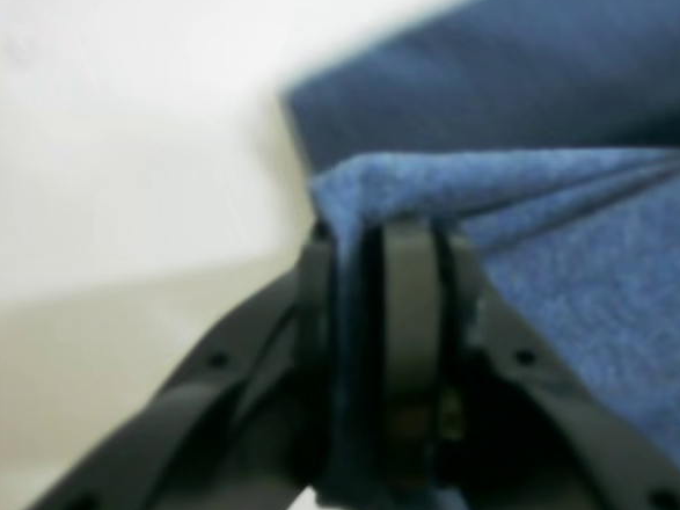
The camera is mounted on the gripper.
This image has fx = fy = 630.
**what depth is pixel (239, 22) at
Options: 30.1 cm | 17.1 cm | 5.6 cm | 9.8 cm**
30.1 cm

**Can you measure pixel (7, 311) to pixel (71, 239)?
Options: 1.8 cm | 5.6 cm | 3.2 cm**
5.6 cm

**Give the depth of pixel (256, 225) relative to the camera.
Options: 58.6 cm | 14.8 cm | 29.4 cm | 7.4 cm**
29.4 cm

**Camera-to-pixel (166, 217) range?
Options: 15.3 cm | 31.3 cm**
31.3 cm

